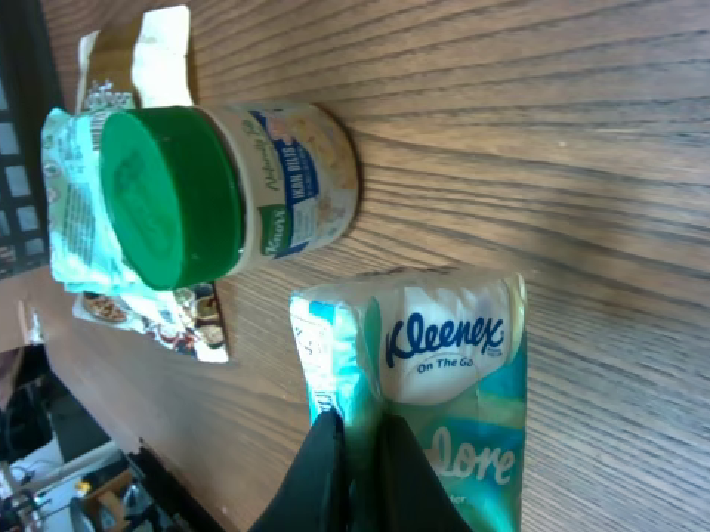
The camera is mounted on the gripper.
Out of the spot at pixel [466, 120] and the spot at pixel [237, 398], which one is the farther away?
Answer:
the spot at pixel [237, 398]
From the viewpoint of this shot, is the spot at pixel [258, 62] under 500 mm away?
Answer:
yes
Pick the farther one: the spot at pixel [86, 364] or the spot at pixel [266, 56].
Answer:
the spot at pixel [86, 364]
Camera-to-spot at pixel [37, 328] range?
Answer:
roughly 835 mm
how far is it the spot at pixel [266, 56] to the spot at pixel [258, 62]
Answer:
roughly 8 mm
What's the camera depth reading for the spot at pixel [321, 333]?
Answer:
roughly 90 mm
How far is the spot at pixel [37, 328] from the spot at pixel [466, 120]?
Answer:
roughly 898 mm
